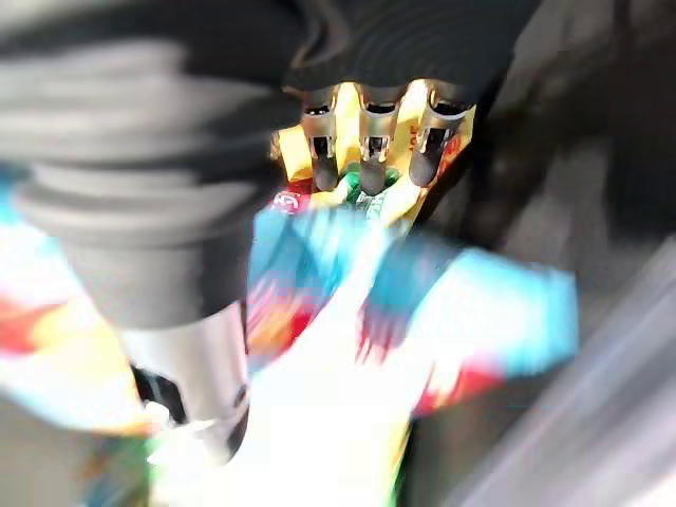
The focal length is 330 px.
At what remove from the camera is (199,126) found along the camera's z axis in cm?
4.6

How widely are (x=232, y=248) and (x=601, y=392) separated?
12.4cm

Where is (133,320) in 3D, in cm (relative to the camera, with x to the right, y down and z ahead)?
(-3.5, 1.0, 6.2)

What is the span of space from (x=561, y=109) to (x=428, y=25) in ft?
0.415

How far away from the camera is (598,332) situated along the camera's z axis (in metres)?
0.113

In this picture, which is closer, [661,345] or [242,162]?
[242,162]

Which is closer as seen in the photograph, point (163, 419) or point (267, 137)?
point (267, 137)

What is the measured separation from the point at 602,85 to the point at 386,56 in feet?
0.409

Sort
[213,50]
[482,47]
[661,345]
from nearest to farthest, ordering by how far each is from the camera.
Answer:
[213,50] < [482,47] < [661,345]

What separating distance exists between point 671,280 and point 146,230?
0.140m

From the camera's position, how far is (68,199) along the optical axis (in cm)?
4.9

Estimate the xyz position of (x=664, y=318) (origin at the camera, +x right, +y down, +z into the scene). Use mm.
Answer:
(102, 15, 98)

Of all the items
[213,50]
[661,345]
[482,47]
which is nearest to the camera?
[213,50]

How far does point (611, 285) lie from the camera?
0.113 metres

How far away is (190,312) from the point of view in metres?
0.063

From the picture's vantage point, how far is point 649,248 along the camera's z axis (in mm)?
106

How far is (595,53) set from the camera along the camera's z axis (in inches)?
5.41

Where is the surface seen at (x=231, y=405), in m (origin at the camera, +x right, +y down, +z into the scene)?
(-0.022, 0.033, 0.081)

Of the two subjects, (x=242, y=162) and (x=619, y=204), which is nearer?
(x=242, y=162)

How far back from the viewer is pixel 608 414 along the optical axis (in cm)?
10.5

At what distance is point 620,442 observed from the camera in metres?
0.101

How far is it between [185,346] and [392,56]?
0.232 ft
